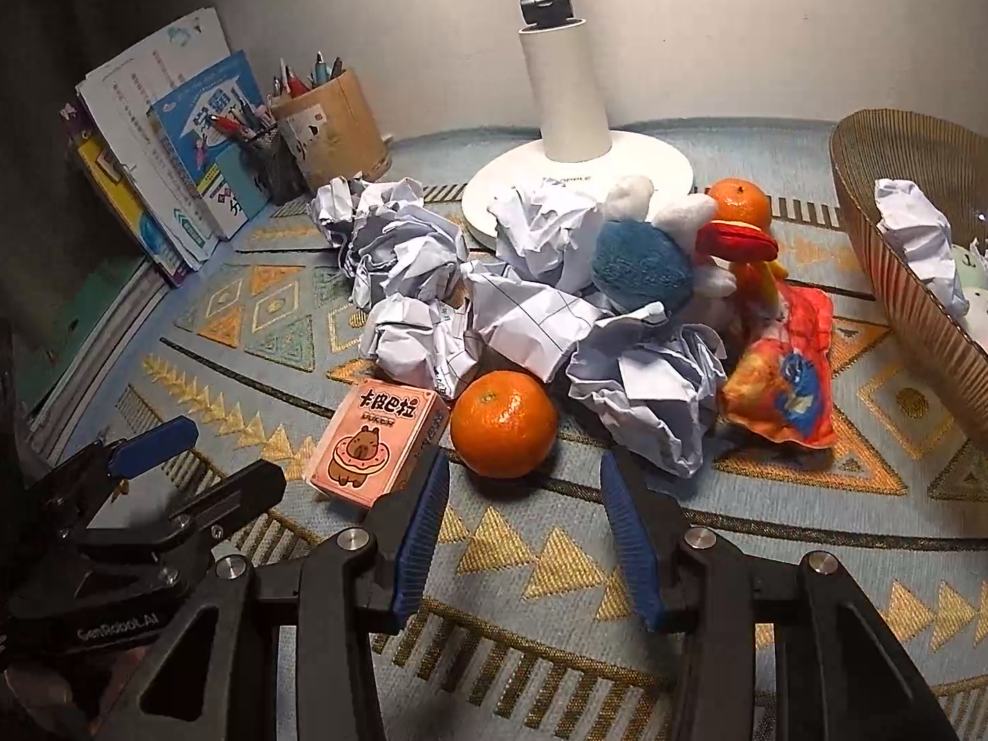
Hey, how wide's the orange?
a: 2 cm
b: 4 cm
b: 4 cm
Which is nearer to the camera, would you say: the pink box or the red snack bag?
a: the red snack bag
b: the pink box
a: the red snack bag
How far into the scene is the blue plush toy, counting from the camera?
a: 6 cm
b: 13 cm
b: 13 cm
